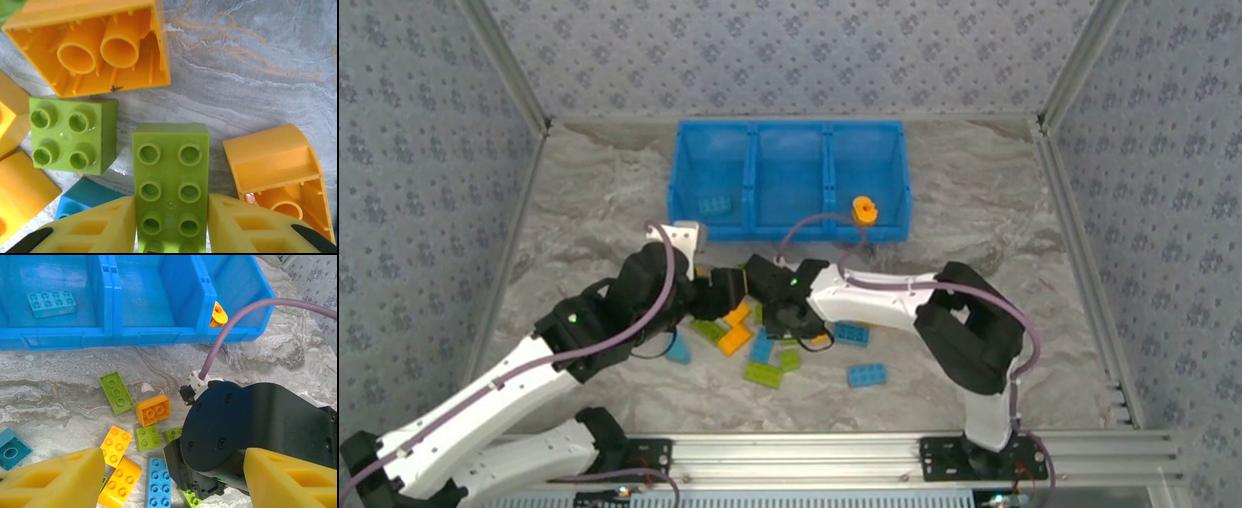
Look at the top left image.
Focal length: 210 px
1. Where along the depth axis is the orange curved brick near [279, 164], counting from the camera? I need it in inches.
about 3.2 inches
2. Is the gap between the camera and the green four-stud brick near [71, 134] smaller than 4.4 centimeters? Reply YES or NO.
NO
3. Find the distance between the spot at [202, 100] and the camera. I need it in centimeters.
about 9.6 centimeters
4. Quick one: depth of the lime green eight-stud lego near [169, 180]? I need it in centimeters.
about 8.5 centimeters
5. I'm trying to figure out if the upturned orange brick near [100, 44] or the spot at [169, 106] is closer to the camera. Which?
the upturned orange brick near [100, 44]
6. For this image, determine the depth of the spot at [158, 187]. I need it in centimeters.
about 8.4 centimeters
